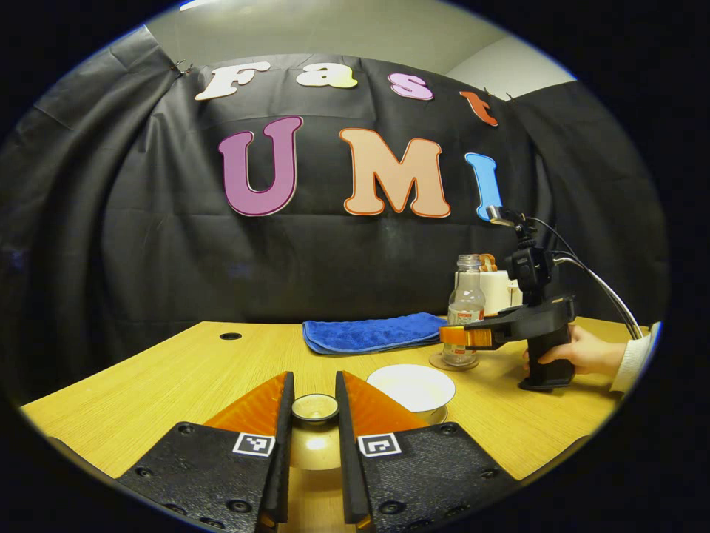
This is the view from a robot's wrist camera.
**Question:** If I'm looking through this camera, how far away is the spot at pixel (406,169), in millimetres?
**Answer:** The spot at pixel (406,169) sits about 647 millimetres away.

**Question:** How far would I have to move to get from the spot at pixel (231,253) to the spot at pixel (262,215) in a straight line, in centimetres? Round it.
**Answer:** I'd say 14 centimetres.

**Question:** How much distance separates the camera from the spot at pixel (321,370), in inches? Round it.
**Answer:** Roughly 13 inches from the viewpoint.

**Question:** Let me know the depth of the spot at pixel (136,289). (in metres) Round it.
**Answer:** Roughly 0.42 metres.

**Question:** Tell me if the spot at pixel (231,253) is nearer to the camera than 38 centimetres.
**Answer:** No

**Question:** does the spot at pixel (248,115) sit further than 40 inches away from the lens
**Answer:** No

